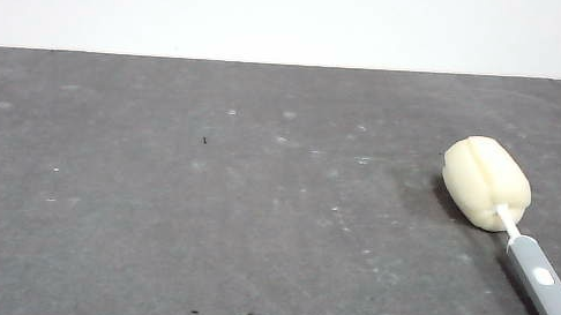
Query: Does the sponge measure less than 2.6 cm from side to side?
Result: no
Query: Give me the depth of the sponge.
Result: 39.3 cm
